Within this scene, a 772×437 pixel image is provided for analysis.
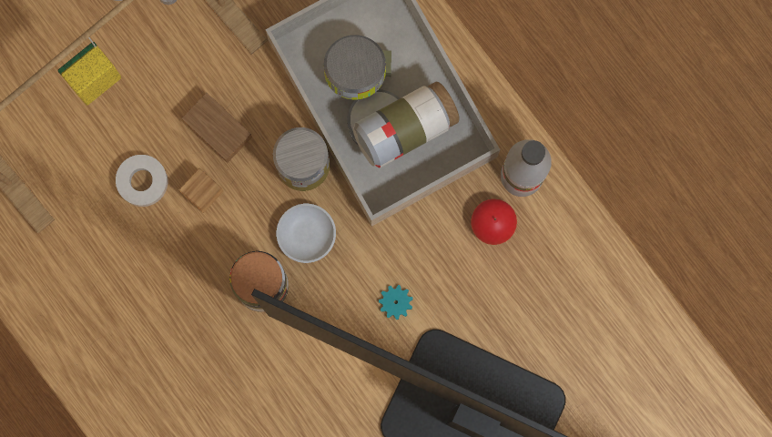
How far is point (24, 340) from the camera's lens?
2.93 meters

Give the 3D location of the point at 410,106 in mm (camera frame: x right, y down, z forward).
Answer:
(33, -152, 2860)

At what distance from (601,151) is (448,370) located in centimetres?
97.0

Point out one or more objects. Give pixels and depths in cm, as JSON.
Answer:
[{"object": "can", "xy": [301, 158], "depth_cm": 284.5}]

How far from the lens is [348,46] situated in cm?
290.2

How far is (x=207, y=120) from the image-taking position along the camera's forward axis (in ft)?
9.61

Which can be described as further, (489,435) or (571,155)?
(571,155)

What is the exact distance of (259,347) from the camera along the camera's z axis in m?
2.93

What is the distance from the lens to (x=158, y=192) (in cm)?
293.1

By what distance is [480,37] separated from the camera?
379.9 cm

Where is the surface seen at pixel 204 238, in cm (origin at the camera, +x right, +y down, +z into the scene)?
(-25.2, 2.8, 294.3)

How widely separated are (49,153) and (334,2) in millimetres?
449

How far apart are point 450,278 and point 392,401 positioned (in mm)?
188

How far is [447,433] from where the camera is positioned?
9.528 ft

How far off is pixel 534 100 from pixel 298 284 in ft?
3.22

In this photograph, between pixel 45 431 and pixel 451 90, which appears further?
pixel 45 431

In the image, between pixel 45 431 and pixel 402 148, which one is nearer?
pixel 402 148

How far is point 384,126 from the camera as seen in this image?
284.9 centimetres
